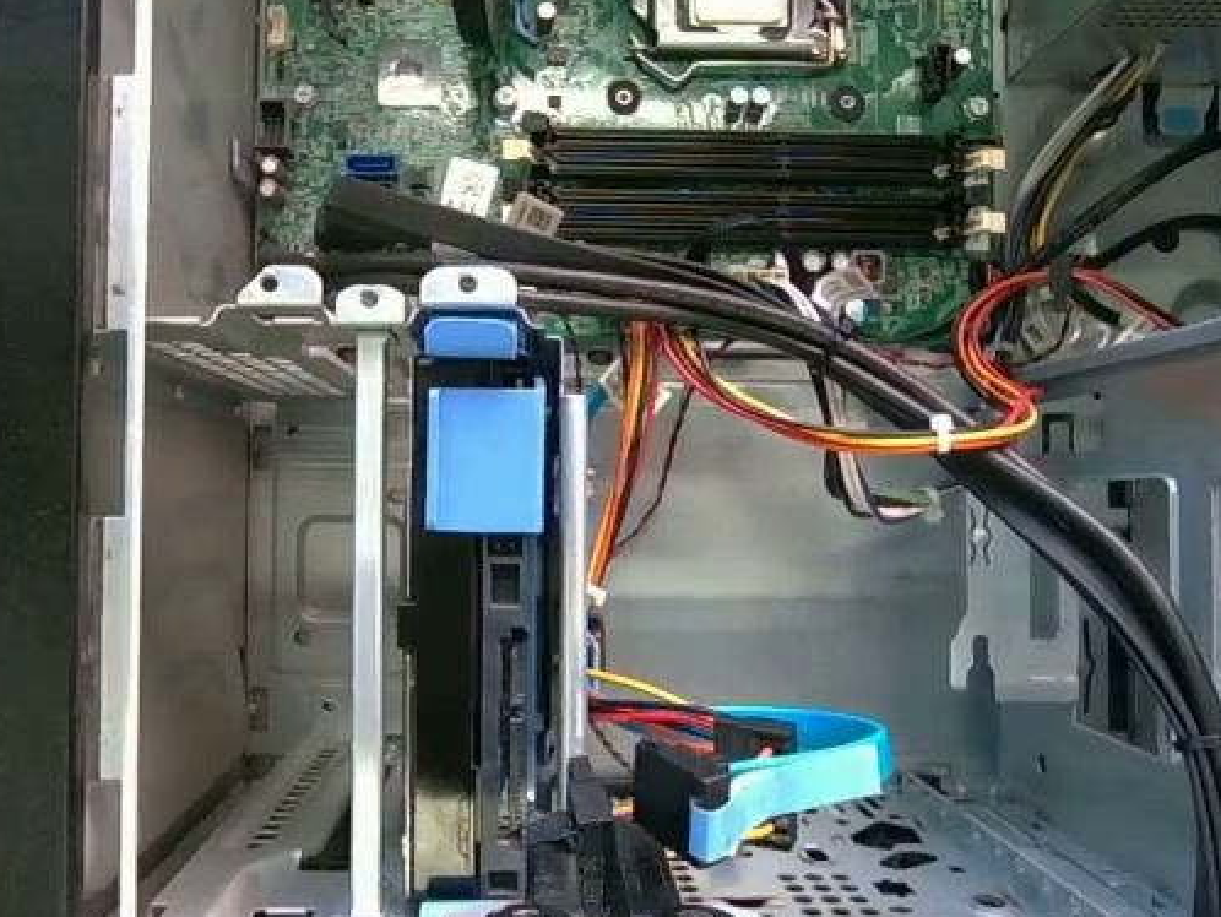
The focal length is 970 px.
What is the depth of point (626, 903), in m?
0.120
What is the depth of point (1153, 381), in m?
0.242
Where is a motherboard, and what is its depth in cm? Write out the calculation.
Position in the image: (724, 64)
Endpoints: (258, 105), (994, 105)
Size in the image = 994 - 258 = 736 px
Physical size ~ 24.2 cm
Depth = focal length * physical size / size in the image = 970 * 24.2 / 736 = 31.9 cm
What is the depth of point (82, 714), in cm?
15.9
